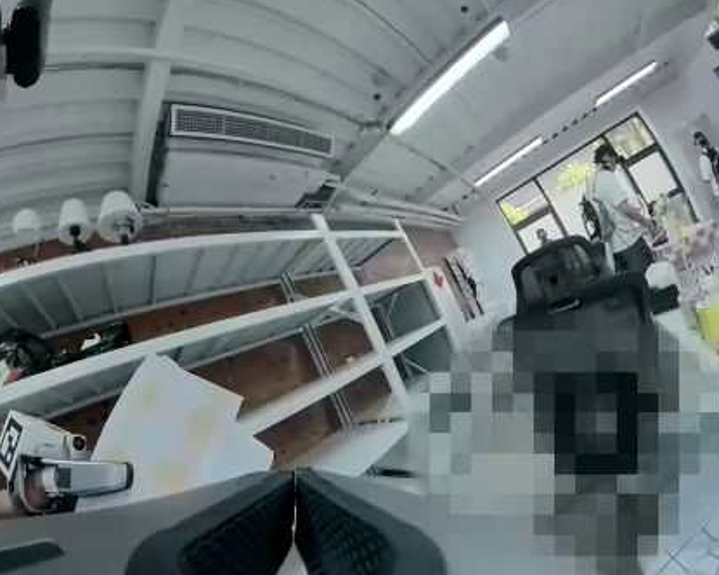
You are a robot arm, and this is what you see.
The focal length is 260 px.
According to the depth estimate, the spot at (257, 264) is 1.56 metres from the camera.
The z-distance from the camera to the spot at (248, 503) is 0.06 metres.
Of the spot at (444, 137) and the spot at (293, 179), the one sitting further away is the spot at (444, 137).
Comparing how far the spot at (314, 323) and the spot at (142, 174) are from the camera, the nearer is the spot at (142, 174).
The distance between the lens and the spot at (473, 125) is 3.14 metres.
